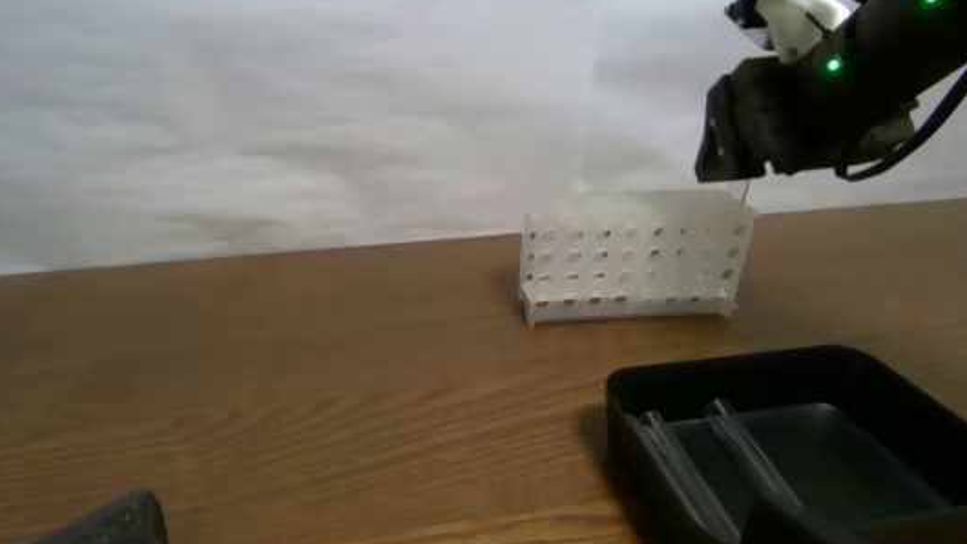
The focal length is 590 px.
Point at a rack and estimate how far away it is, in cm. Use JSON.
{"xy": [635, 256], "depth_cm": 48.3}
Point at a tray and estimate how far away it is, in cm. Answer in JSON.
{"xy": [818, 459], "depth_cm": 35.2}
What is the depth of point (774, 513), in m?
0.09
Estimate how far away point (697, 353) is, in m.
0.46
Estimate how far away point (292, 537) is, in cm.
30.7
